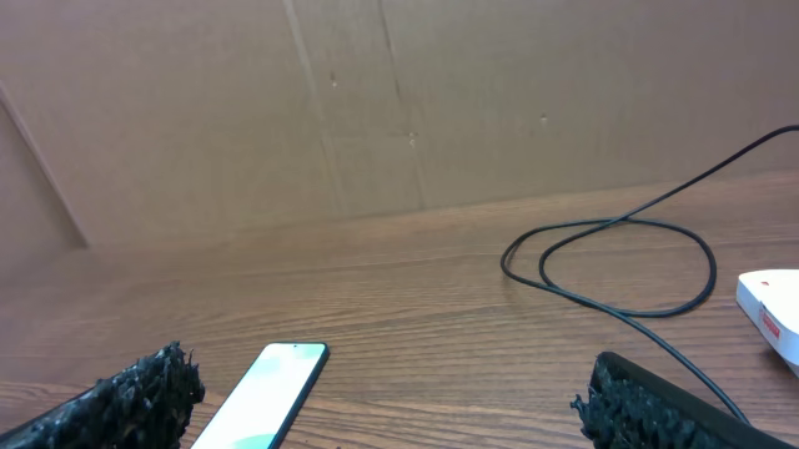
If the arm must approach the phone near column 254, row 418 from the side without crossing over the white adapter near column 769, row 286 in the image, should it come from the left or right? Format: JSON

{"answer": "left"}

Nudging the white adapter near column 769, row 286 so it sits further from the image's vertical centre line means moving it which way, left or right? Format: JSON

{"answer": "right"}

